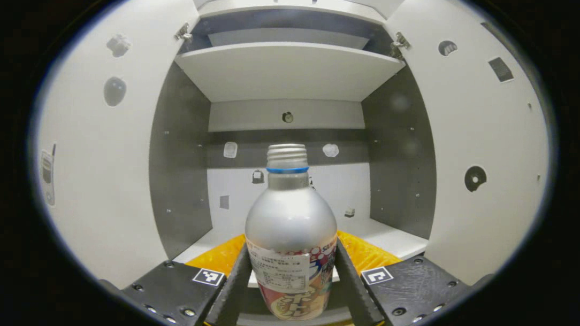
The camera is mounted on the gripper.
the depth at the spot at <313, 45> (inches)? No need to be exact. 10 in
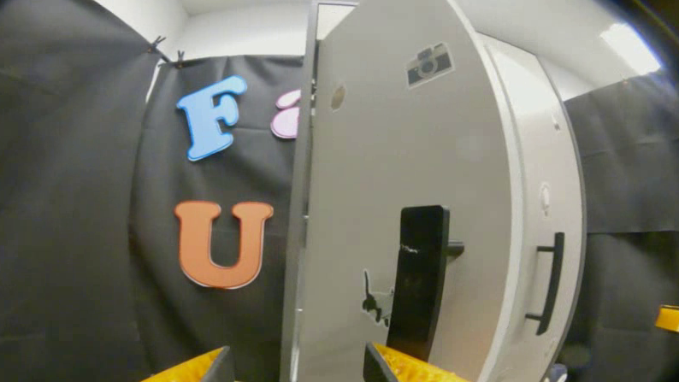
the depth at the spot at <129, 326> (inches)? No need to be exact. 23 in
